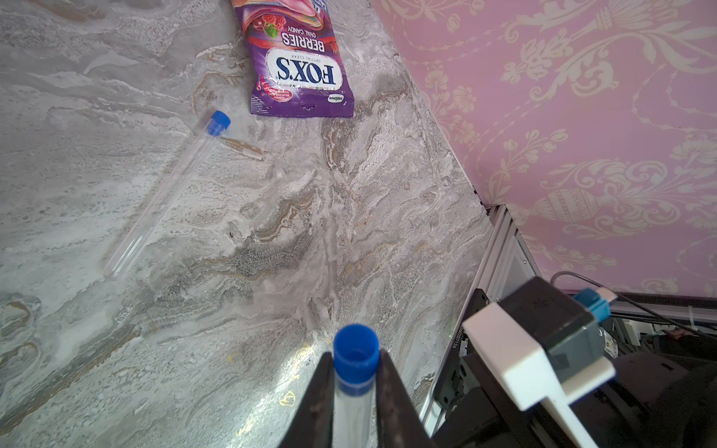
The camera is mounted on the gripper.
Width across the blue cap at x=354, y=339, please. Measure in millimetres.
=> 15
